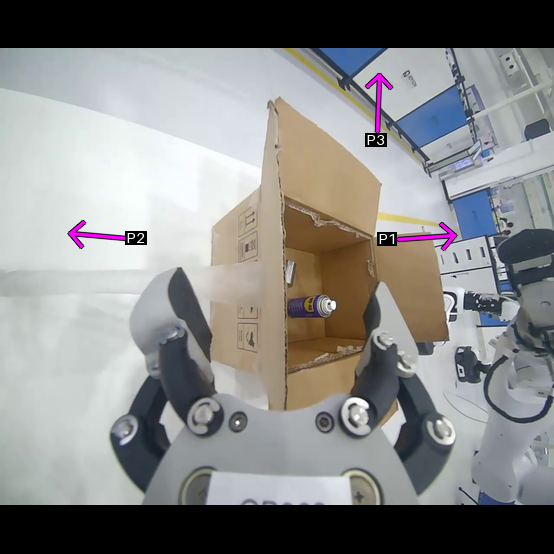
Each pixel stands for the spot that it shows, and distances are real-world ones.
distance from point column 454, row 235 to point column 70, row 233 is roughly 7.11 meters
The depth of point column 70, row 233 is 0.25 meters.
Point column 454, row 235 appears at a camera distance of 5.31 meters.
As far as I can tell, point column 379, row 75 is 2.23 meters from the camera.
